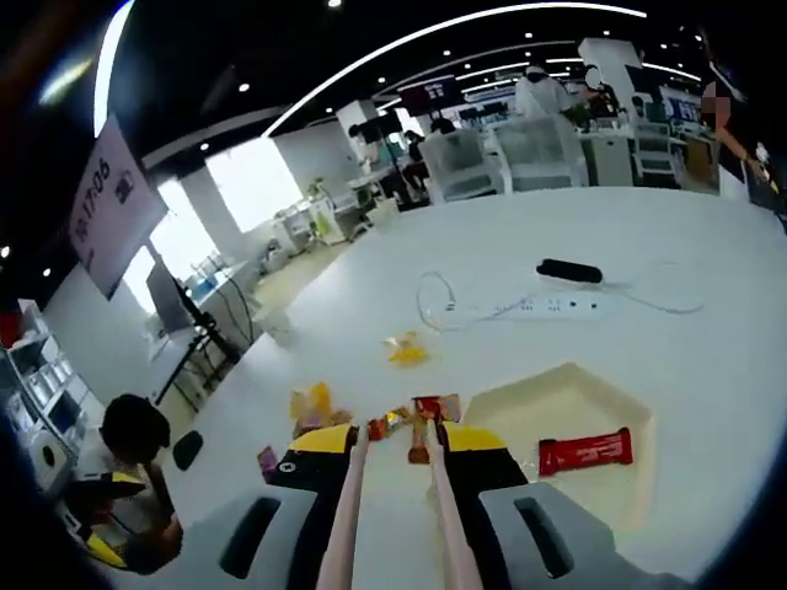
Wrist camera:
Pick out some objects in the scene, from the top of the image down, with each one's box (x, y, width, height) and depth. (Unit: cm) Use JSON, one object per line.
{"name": "black monitor", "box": [400, 76, 66, 41], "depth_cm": 196.3}
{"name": "black monitor", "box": [482, 102, 27, 14], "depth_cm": 444.1}
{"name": "black monitor", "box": [359, 112, 43, 31], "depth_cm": 320.2}
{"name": "white office chair", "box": [489, 116, 100, 77], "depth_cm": 115.6}
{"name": "white office chair", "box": [419, 129, 78, 74], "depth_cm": 162.6}
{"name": "white power strip", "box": [484, 291, 136, 30], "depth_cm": 32.3}
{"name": "red snack bar", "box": [413, 396, 28, 24], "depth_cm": 28.2}
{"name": "red snack bar", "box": [368, 419, 18, 22], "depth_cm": 28.7}

